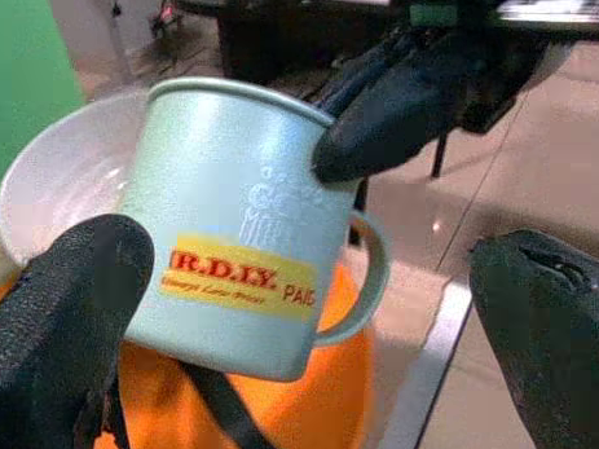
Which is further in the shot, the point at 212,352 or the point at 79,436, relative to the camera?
the point at 212,352

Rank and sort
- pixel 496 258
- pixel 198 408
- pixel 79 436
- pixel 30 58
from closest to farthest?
pixel 79 436, pixel 496 258, pixel 198 408, pixel 30 58

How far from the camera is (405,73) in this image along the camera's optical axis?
0.171m

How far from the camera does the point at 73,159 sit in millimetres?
334

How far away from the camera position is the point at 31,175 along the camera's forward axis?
0.317m

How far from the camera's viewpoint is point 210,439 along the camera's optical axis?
24.6 cm

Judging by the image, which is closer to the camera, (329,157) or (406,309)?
(329,157)

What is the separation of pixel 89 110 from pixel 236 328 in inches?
9.05

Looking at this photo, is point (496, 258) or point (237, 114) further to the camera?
point (237, 114)

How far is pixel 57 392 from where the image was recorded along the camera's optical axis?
63mm

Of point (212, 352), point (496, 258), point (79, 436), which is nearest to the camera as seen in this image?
point (79, 436)

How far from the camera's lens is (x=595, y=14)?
152 mm

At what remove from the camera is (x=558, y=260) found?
83 mm

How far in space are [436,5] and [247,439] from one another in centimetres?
19.7

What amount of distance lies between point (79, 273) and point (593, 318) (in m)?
0.069

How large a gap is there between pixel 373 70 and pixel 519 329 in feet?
0.407

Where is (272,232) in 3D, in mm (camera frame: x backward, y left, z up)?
(-161, 8, -2)

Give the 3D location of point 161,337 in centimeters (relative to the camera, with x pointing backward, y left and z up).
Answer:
(-15.3, 4.1, -3.3)

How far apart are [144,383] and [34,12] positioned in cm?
28.9

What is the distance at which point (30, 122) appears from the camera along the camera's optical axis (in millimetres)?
400

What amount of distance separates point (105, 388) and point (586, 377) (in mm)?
67

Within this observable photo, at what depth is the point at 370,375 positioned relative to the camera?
0.260 metres

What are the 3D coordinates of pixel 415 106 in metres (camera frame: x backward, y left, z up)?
(-0.165, -0.036, 0.037)
